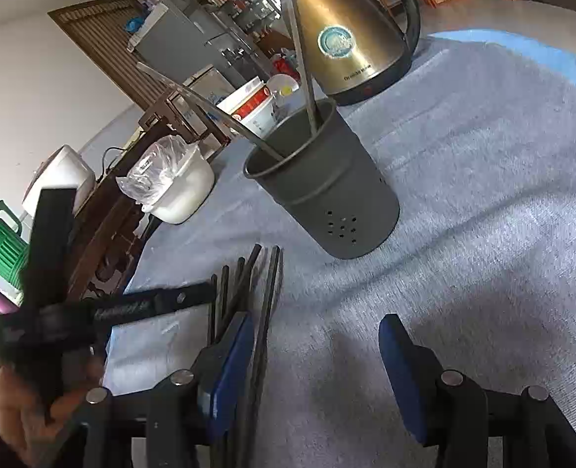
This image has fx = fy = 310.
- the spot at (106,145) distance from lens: 75 inches.
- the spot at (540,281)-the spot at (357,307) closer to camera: The spot at (540,281).
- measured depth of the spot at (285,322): 9 inches.
